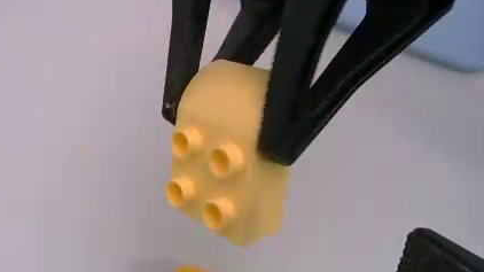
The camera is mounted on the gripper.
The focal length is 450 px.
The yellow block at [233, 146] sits 1.3 in from the gripper's fingertips.
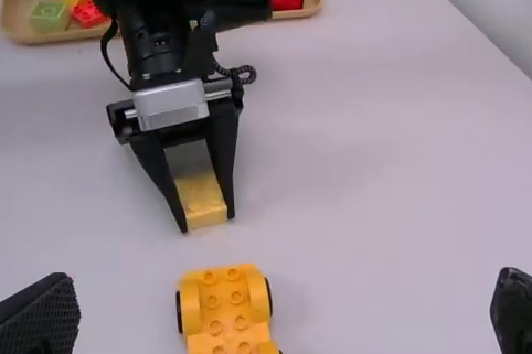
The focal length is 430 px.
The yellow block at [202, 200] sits 9.7 in from the gripper's fingertips.
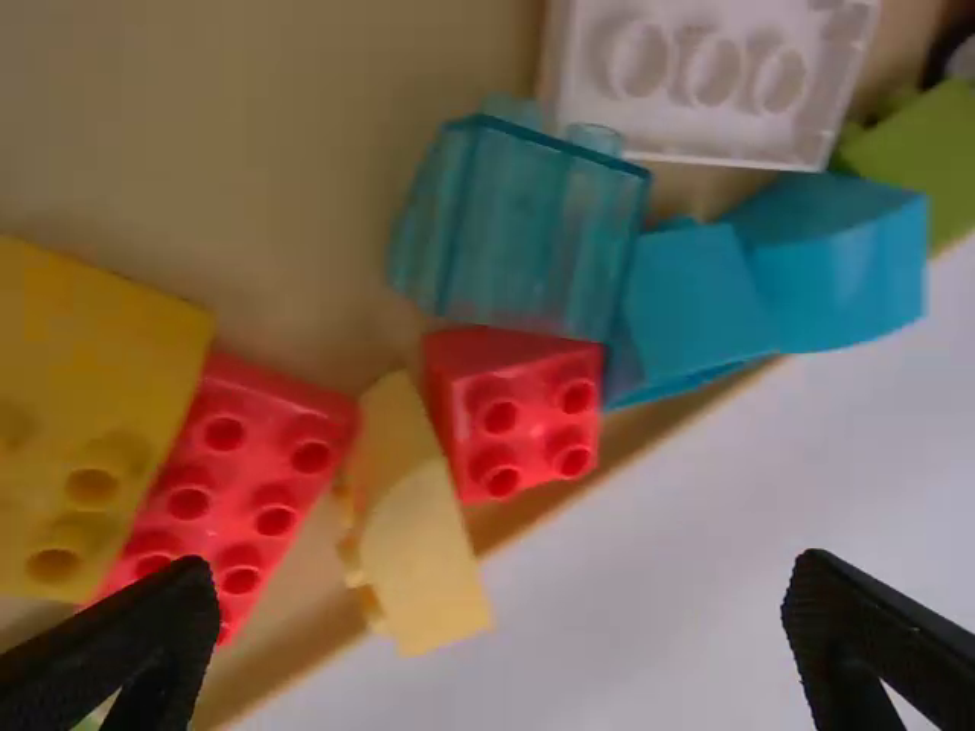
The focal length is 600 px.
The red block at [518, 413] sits 1.4 in from the gripper's fingertips.
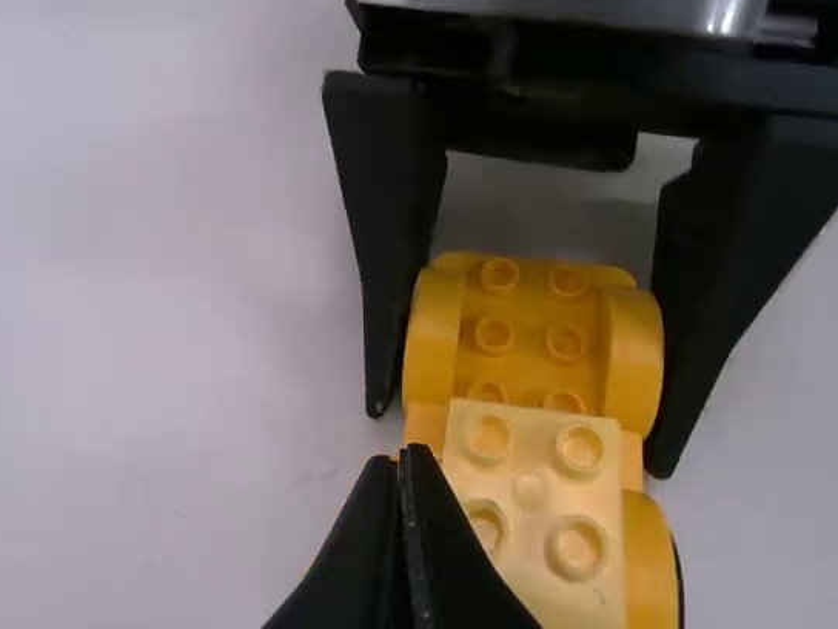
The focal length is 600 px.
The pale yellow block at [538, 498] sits 1.1 in from the gripper's fingertips.
